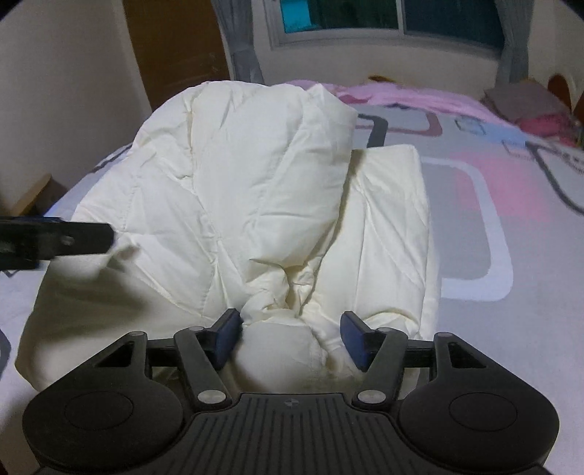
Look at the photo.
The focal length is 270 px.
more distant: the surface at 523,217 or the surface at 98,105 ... The surface at 98,105.
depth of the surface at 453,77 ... 4.3 feet.
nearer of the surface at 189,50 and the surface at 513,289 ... The surface at 513,289.
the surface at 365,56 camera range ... 4.6 feet.
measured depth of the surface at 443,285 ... 0.6 feet.
